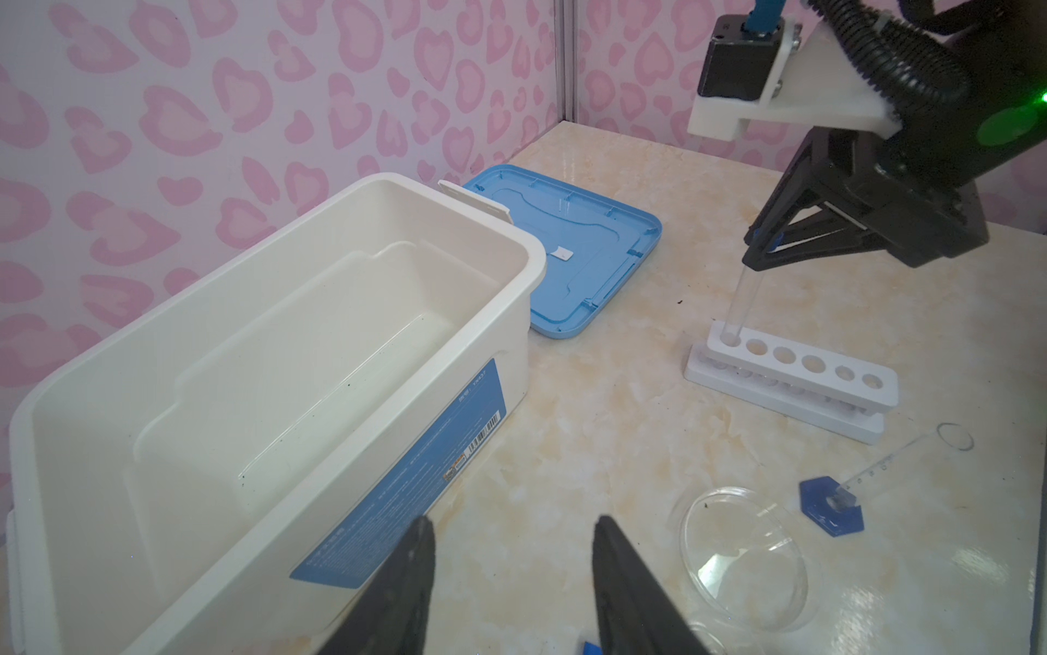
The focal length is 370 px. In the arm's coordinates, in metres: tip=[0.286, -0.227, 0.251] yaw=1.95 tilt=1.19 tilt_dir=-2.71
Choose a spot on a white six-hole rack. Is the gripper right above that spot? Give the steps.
White six-hole rack: at (793, 397)
Going straight down, the gripper lands at: (551, 626)
Gap right in the picture ~ 0.236 m
Gap up in the picture ~ 0.148 m
Picture right, in the arm's axes = (cos(yaw), sin(yaw)) = (cos(1.95), sin(1.95)) = (-0.370, 0.929)
Picture up, in the arm's axes = (-sin(yaw), cos(yaw)) = (-0.929, -0.370)
Move = gap right * picture right + gap up * picture up = 0.236 * (-0.370, 0.929) + 0.148 * (-0.929, -0.370) = (-0.225, 0.164) m
Goal = tip + move = (0.286, -0.227) + (-0.225, 0.164) = (0.061, -0.063) m
Length of the move = sqrt((-0.225)**2 + 0.164**2) = 0.278 m
Lined up (within 0.02 m)? 0.278 >= 0.02, so no
